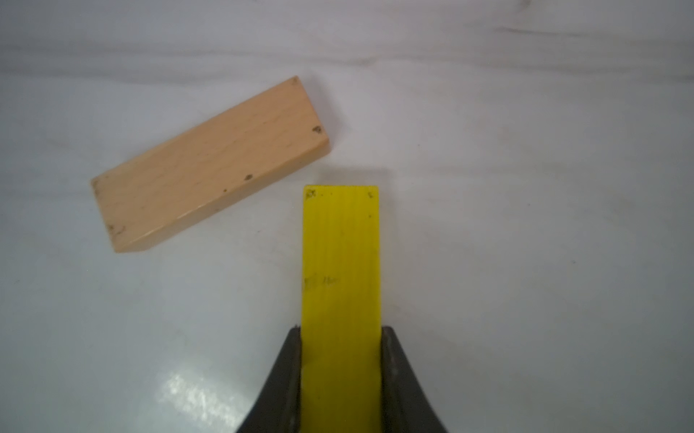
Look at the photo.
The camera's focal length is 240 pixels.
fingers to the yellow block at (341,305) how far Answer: Roughly 2.2 centimeters.
